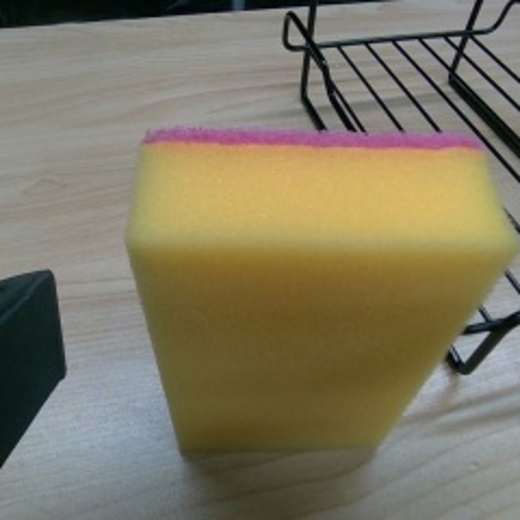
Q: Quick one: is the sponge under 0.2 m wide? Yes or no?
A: Yes.
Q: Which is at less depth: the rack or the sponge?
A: I'd say the sponge.
